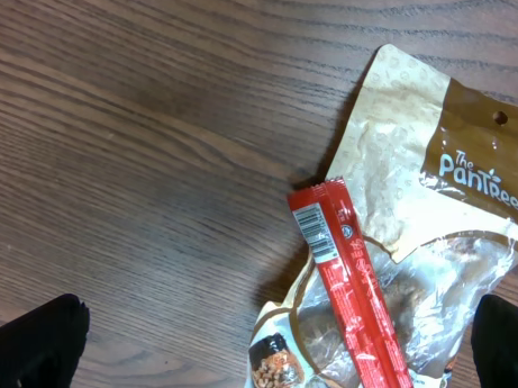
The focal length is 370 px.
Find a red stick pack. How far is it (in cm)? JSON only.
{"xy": [320, 204], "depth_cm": 20.2}
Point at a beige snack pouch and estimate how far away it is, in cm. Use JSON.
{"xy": [472, 180], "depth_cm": 19.2}
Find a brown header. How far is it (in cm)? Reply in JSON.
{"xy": [488, 147], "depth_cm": 19.4}
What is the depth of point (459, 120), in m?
0.193
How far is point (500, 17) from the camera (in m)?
0.191
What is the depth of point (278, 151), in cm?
21.2
